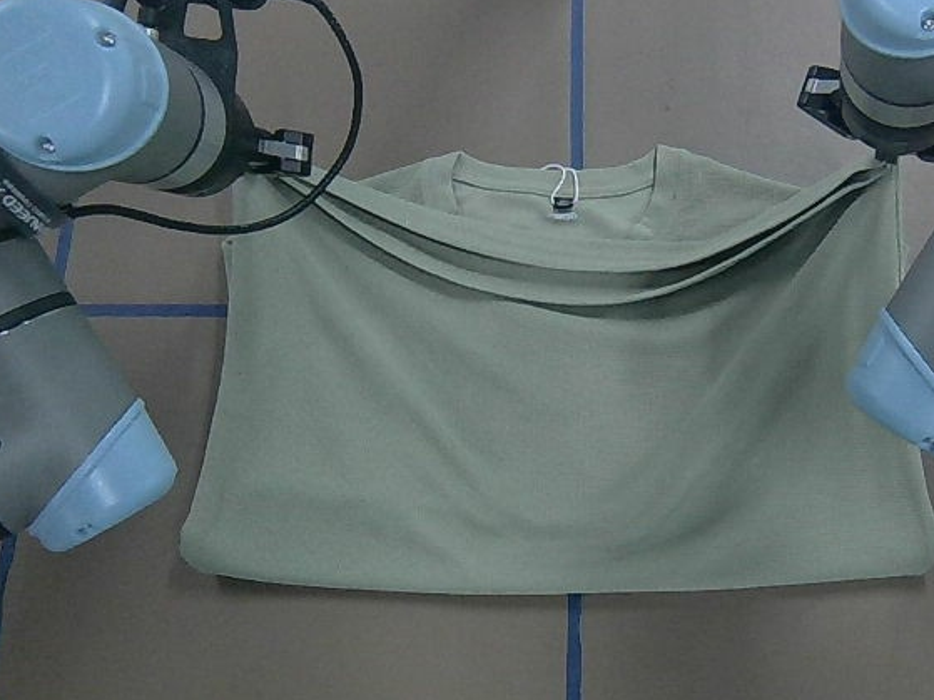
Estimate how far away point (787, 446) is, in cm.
83.7
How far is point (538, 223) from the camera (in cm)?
90.7
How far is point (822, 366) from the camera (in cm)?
86.5
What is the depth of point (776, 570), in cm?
81.8
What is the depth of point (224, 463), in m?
0.82
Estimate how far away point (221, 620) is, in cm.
81.3
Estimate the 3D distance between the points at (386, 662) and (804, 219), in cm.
44.0
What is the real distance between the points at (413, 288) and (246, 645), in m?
0.29
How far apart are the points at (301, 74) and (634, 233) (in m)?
0.32
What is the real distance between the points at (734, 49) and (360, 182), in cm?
33.4
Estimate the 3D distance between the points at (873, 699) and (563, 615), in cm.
21.9
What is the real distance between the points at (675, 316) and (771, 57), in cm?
26.2
